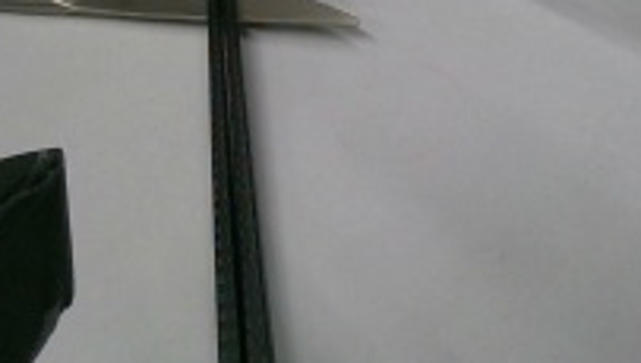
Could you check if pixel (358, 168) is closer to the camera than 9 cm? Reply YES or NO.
NO.
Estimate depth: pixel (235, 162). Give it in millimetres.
194
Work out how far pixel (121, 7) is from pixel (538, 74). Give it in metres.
0.155
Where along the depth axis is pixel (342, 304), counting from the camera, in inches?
6.5
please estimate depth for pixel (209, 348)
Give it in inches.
6.5
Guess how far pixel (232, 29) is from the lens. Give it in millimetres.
230
